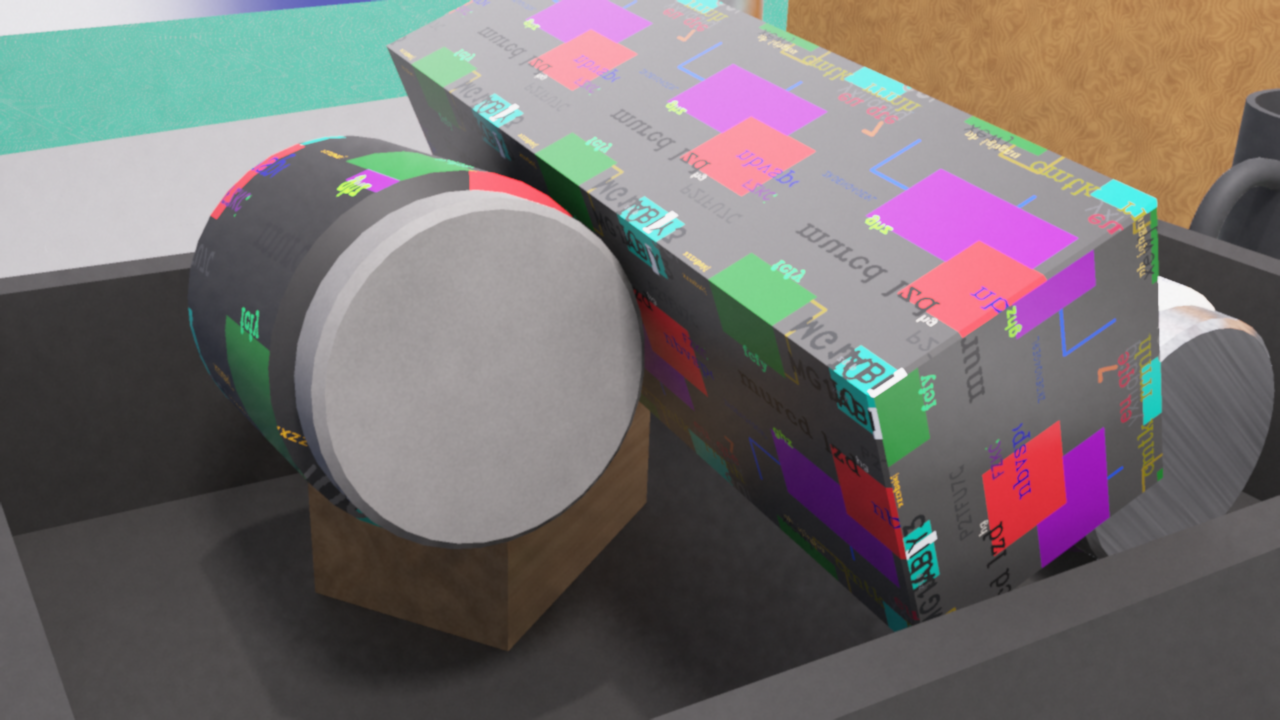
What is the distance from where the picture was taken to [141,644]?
0.34 metres

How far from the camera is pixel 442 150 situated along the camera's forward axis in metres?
0.38

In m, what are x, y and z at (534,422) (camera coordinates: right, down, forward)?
(-0.022, 0.013, 0.283)

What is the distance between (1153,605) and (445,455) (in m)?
0.14

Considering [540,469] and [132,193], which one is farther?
[132,193]

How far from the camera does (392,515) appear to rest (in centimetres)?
27.2

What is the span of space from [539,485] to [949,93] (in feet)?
2.87

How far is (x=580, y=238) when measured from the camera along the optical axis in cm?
27.8

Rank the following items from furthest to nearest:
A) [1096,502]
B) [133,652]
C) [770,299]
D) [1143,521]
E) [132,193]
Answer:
1. [132,193]
2. [1143,521]
3. [133,652]
4. [1096,502]
5. [770,299]

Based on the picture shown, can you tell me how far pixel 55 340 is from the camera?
37.3 centimetres

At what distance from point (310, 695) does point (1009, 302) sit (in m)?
0.19

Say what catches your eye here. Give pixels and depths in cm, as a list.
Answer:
- jar [418,337]: 26.5 cm

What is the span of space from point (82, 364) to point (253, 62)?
13.219 ft

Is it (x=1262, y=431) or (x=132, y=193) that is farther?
(x=132, y=193)

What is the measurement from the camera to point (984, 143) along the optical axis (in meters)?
0.26

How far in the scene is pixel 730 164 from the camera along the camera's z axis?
0.28 meters

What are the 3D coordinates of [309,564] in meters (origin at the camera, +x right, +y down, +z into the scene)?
(-0.092, 0.057, 0.378)

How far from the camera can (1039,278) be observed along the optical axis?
23.0cm
